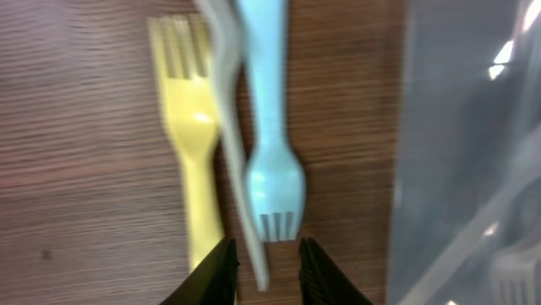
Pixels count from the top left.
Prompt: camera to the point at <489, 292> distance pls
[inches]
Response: About 6.4in

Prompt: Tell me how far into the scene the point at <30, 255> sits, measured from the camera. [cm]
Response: About 14.8cm

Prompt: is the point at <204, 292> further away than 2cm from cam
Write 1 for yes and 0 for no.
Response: 1

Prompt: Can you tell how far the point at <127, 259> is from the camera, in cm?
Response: About 15.0cm

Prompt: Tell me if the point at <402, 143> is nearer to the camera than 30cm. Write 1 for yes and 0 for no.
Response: 1

